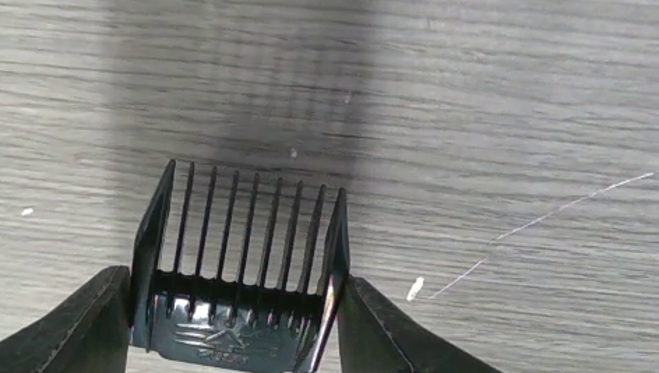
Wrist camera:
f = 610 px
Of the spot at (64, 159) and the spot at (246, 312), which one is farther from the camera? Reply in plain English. The spot at (64, 159) lies farther out.
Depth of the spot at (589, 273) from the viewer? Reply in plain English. It's 6.8 inches away.
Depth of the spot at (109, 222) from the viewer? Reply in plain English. Around 6.4 inches.
